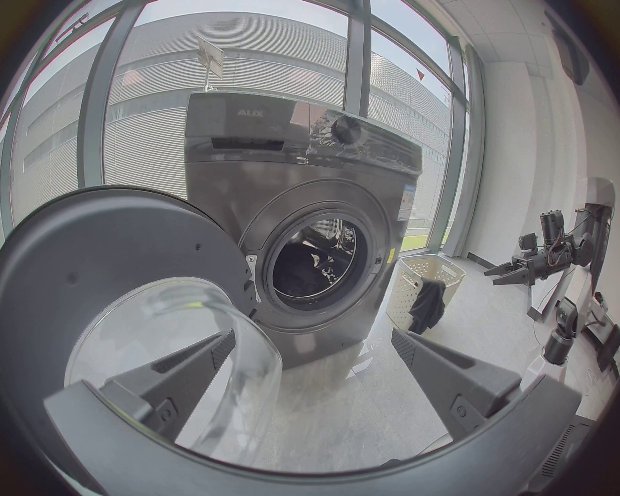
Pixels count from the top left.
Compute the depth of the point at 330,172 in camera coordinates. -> ~0.321 m
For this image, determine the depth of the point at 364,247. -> ~0.473 m
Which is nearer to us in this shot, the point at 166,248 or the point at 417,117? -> the point at 166,248
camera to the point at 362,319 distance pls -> ~0.619 m
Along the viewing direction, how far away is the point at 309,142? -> ~0.271 m
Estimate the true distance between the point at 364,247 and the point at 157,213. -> ~0.464 m
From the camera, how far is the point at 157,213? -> ~0.111 m
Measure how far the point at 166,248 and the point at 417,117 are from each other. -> ~1.828 m
